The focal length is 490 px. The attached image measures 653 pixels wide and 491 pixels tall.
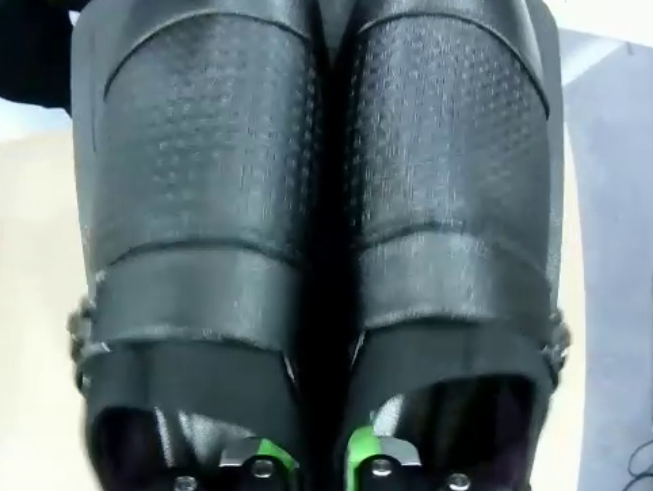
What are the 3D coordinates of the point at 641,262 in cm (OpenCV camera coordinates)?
(89.5, 3.6, 119.7)

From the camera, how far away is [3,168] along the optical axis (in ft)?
0.937

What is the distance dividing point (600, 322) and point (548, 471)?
1072mm

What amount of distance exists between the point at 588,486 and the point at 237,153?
1.478m

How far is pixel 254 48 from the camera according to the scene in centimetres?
11.6

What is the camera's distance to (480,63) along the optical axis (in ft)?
0.386

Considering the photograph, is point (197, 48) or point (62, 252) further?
point (62, 252)

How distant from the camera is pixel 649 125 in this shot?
1.232m

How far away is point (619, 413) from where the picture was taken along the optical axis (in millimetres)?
1165

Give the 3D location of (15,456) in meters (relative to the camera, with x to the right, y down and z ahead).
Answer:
(-0.215, 0.144, 0.269)

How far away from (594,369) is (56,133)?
1.330 metres

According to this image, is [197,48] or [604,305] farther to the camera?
[604,305]

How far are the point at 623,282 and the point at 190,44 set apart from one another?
1385 millimetres

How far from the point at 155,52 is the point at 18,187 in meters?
0.236

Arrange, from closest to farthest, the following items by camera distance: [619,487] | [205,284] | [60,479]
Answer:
[205,284]
[60,479]
[619,487]

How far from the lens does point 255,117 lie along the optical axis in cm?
11.5

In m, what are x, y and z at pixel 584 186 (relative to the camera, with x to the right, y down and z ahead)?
(0.698, -0.166, 1.200)

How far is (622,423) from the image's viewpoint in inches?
45.77

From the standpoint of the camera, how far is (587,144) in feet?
3.965

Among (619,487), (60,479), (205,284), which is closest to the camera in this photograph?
(205,284)

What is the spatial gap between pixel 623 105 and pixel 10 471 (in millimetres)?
1570

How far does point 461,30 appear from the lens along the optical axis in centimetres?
11.8

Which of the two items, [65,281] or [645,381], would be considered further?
[645,381]
